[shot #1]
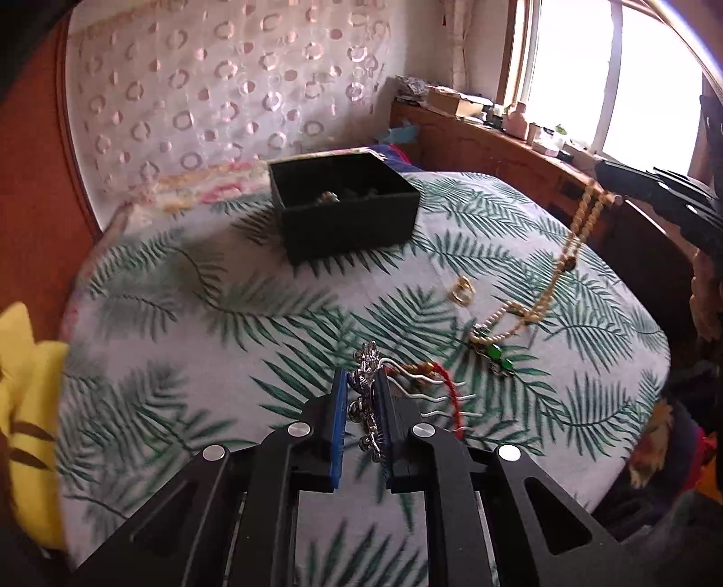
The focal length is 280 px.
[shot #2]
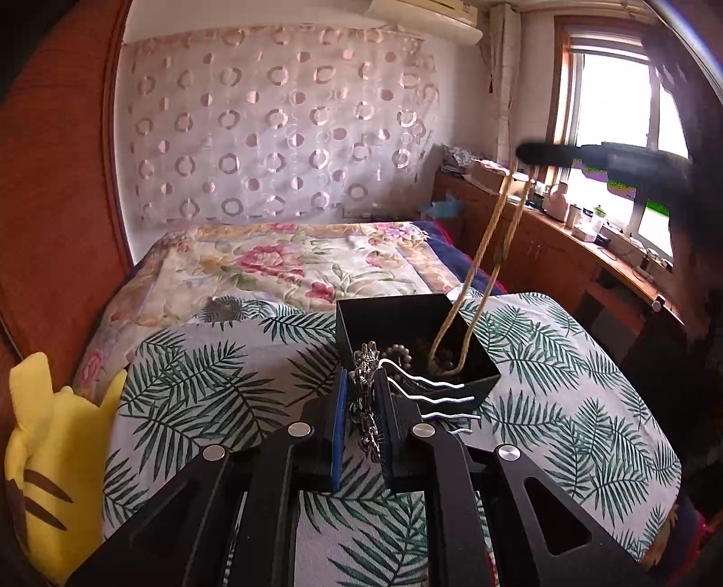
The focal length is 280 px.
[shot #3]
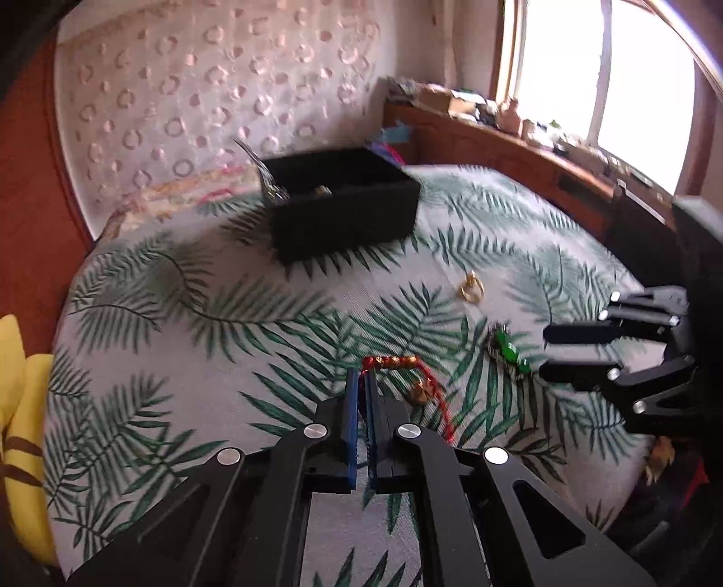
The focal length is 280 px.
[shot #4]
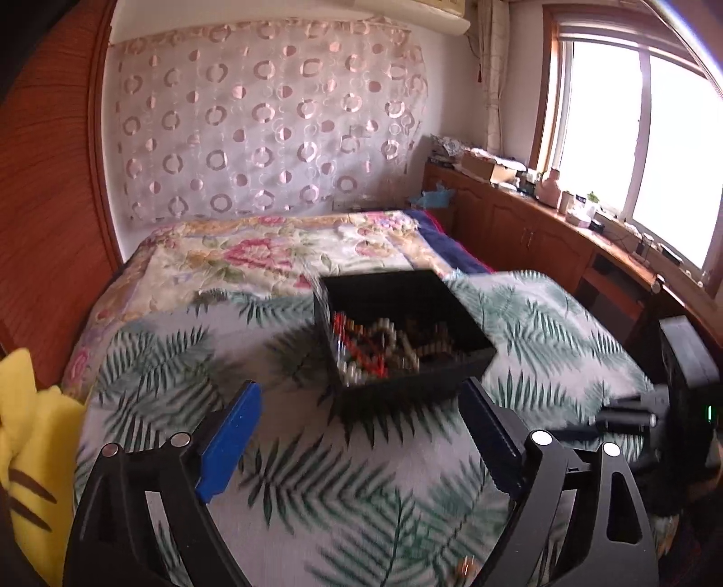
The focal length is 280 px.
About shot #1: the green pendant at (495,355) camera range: 0.188 m
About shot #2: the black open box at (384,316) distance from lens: 0.305 m
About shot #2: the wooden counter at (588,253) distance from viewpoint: 0.984 m
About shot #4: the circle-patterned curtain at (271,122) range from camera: 1.494 m
